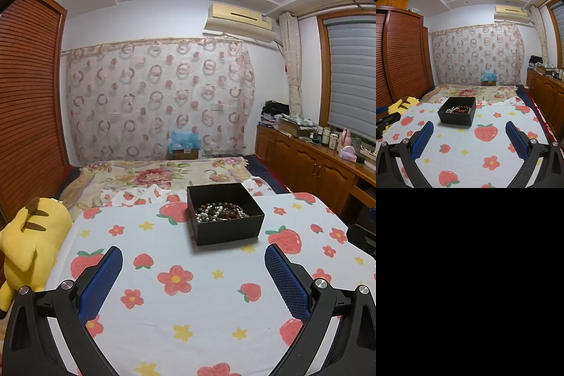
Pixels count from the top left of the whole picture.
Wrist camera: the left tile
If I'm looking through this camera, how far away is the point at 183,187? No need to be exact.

1.1 m

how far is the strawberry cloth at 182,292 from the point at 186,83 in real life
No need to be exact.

2.1 m

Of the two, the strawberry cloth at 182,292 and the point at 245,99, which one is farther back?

The point at 245,99

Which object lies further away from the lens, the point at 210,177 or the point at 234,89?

The point at 234,89

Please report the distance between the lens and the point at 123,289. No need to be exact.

0.2 m

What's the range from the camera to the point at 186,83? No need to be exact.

1.8 m

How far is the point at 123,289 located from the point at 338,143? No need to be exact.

1.9 m

